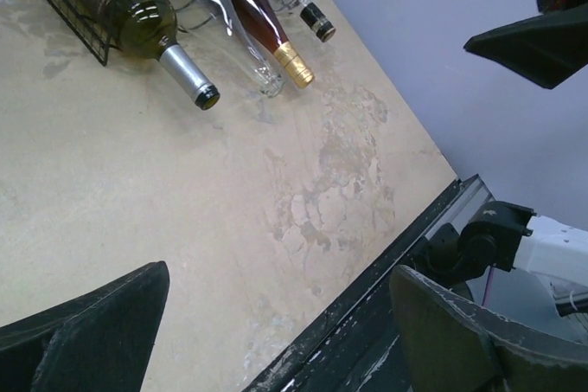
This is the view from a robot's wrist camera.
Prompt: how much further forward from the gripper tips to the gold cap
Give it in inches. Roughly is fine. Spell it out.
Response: seventeen inches

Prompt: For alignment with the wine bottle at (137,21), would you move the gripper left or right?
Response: left

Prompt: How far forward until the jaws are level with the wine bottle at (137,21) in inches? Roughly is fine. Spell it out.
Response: twelve inches

